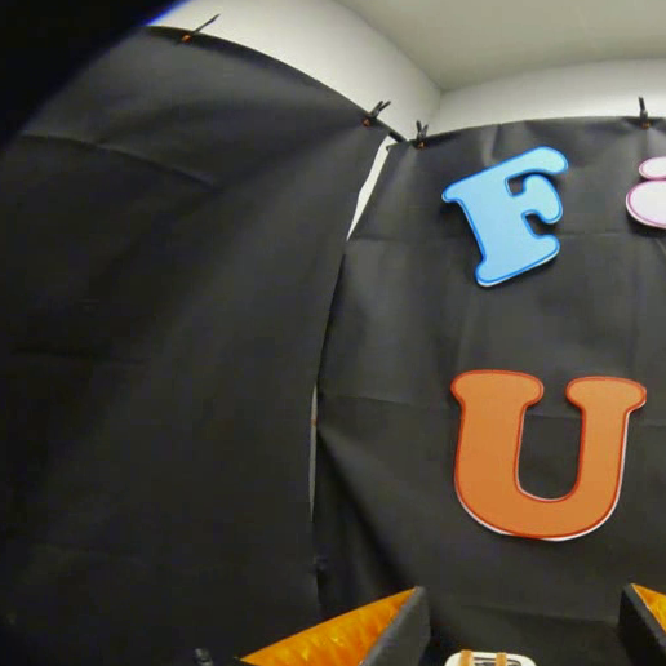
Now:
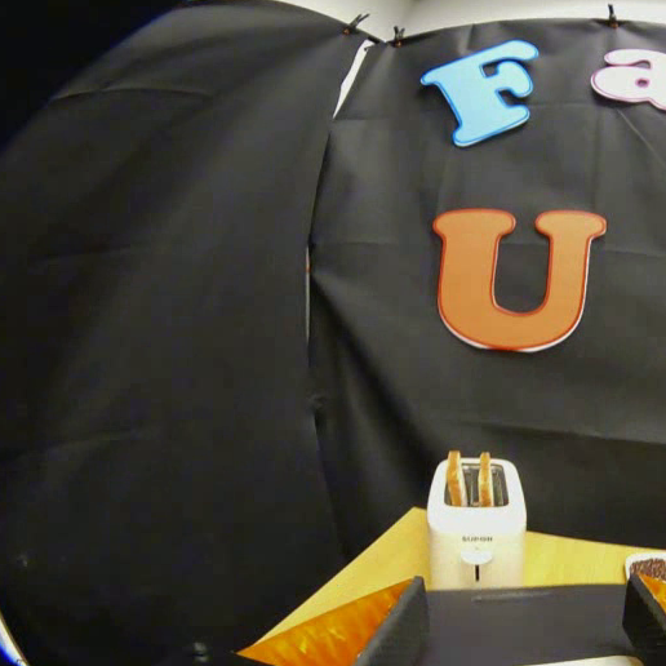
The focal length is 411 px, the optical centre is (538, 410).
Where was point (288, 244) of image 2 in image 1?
[293, 388]
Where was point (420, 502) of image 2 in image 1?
out of view
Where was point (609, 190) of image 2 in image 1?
[649, 347]
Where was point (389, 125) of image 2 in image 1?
[407, 252]
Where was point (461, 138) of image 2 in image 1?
[484, 276]
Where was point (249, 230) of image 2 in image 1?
[250, 367]
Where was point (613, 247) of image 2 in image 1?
[653, 420]
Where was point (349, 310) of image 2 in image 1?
[357, 475]
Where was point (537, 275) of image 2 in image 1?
[567, 455]
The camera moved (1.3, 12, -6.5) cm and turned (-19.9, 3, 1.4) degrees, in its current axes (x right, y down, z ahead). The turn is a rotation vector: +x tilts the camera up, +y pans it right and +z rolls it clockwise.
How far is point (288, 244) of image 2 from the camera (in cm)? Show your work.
Same point in image 1: (293, 388)
Lens distortion: too large to triangulate
Depth by eye ≈ 62.2 cm
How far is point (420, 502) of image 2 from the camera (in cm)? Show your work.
Same point in image 1: out of view, so can't triangulate
Depth by eye ≈ 81.3 cm
